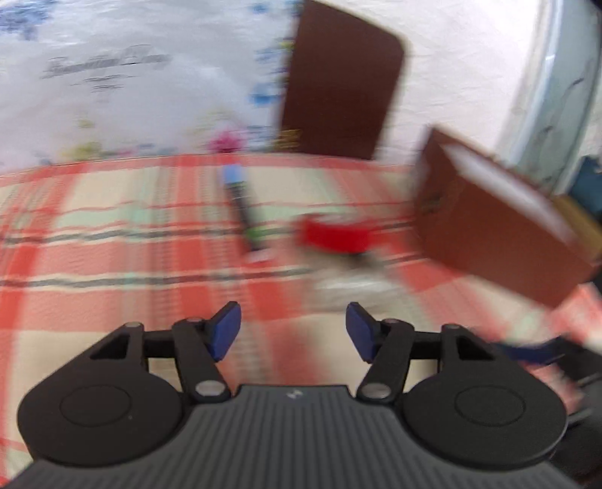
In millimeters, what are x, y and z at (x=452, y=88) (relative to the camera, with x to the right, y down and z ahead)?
(328, -319, 445)

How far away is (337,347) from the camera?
0.567 feet

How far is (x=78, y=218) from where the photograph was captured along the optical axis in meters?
0.195

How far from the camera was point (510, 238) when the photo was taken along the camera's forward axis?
22.0 centimetres

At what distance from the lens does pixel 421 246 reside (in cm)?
26.8

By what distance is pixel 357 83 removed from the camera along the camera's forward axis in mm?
364

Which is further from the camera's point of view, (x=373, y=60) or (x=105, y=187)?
(x=373, y=60)

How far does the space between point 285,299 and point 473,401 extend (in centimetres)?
15.2

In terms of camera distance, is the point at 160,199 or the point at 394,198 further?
the point at 394,198

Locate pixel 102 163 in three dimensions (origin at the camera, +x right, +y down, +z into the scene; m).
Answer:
(-0.226, -0.094, 0.269)

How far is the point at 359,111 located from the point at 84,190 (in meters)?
0.389

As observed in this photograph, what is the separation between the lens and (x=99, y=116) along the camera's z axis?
261 millimetres

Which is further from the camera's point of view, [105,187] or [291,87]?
[291,87]

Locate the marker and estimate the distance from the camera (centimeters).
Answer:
(242, 211), 24.6 centimeters

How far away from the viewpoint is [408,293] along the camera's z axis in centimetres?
22.9

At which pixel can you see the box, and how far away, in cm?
(497, 221), 21.4 cm

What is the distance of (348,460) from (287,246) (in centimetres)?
20.2

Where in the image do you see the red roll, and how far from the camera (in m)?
(334, 234), 0.213 m

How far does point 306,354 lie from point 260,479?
131mm

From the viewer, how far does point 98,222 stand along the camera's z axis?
19.9 cm
